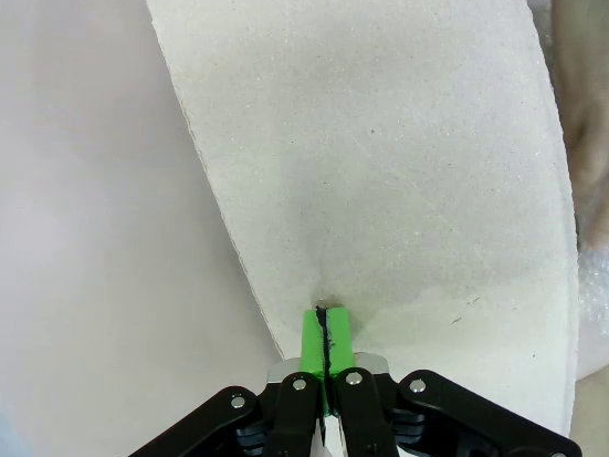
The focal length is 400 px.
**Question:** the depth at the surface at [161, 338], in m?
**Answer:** Looks like 0.254 m.

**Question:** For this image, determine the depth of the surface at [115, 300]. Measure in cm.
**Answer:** Its depth is about 24.6 cm.

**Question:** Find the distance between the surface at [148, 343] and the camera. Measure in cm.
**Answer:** 25.6 cm or so.

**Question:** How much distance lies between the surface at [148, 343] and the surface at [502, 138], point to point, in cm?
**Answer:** Estimated: 24.7 cm.

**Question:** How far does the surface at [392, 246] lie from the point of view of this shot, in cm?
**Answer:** It's roughly 14.6 cm from the lens.

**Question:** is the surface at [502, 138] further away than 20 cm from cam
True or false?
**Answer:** false

